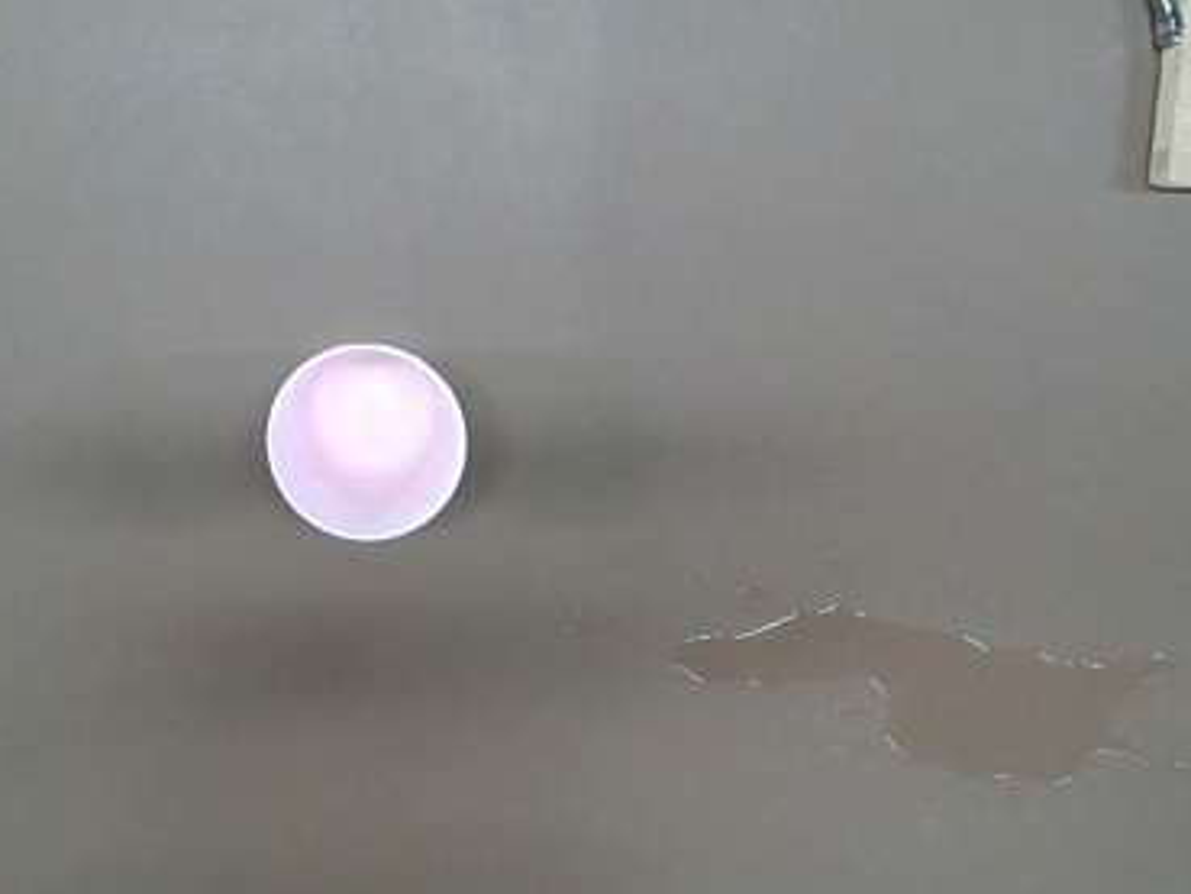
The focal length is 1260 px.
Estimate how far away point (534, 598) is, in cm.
58.3
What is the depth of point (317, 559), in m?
0.57
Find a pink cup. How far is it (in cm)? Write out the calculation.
Location: (366, 427)
Endpoints: (269, 443), (466, 443)
Apparent size = 466 - 269 = 197 px
Actual size ~ 8.3 cm
Distance from the camera = focal length * actual size / apparent size = 1260 * 8.3 / 197 = 53.1 cm
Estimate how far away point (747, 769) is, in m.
0.61
